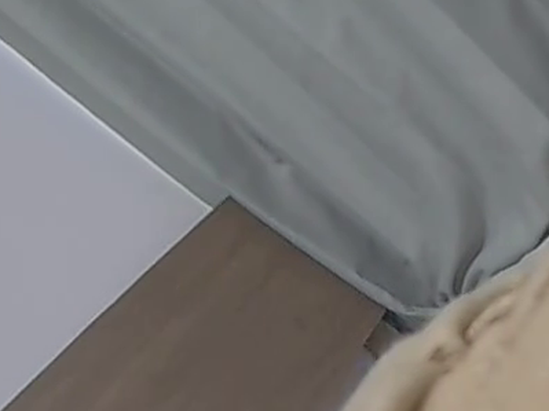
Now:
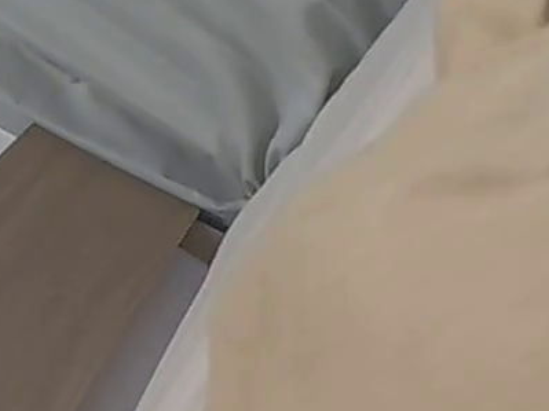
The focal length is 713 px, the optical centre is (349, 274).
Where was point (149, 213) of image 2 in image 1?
[338, 310]
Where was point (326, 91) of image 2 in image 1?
[547, 225]
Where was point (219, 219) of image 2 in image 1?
[403, 322]
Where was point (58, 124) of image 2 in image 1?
[255, 203]
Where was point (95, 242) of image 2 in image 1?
[283, 333]
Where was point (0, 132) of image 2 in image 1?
[196, 201]
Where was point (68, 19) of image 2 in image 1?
[287, 104]
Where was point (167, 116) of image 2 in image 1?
[372, 215]
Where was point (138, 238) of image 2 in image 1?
[325, 335]
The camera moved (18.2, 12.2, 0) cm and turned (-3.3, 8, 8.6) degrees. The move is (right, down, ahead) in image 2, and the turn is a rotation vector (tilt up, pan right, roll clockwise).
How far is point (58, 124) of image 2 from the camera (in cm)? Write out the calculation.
Match in image 1: (255, 203)
Lens distortion: too large to triangulate
Depth by eye ≈ 134.2 cm
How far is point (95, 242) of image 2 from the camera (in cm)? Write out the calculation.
Match in image 1: (283, 333)
Lens distortion: too large to triangulate
Depth by eye ≈ 127.2 cm
